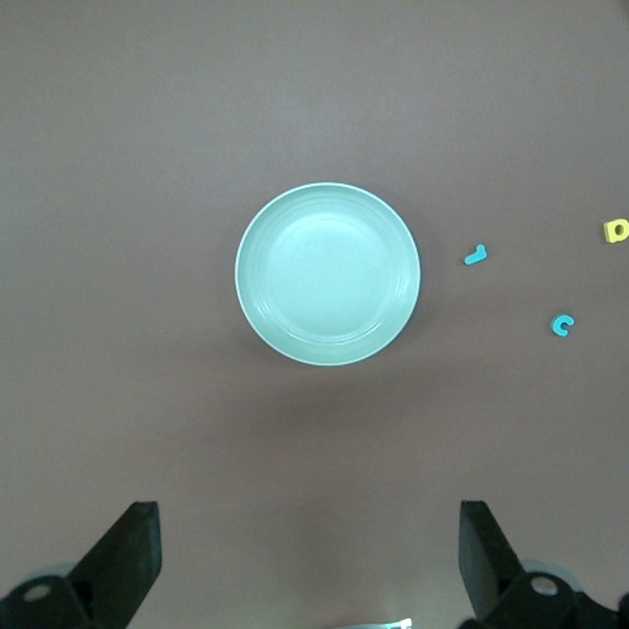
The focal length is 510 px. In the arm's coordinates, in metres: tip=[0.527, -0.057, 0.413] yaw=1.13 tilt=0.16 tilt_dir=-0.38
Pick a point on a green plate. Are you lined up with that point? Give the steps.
Green plate: pixel (326, 267)
Where the gripper would land: (330, 286)
Gap right in the picture ~ -0.003 m
Gap up in the picture ~ 0.021 m
Picture right, in the arm's axes = (cos(yaw), sin(yaw)) = (cos(1.13), sin(1.13)) = (0.427, 0.904)
Picture up, in the arm's axes = (-sin(yaw), cos(yaw)) = (-0.904, 0.427)
Move = gap right * picture right + gap up * picture up = -0.003 * (0.427, 0.904) + 0.021 * (-0.904, 0.427) = (-0.020, 0.006) m
Target = tip + move = (0.527, -0.057) + (-0.020, 0.006) = (0.507, -0.051) m
Distance to move = sqrt((-0.020)**2 + 0.006**2) = 0.021 m
Lined up (within 0.02 m)? 0.021 >= 0.02, so no
